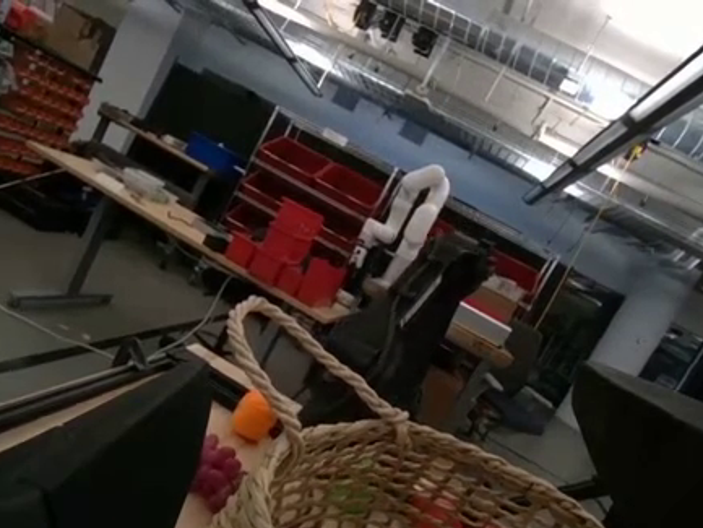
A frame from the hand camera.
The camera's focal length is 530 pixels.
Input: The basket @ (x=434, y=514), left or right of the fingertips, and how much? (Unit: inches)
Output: Right by 2.3 inches
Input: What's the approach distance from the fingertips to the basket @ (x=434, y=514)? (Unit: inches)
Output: 10.4 inches
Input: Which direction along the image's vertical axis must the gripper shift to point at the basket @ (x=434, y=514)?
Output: Down
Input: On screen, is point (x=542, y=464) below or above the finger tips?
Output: Below
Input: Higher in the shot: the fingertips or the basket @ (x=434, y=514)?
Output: The fingertips
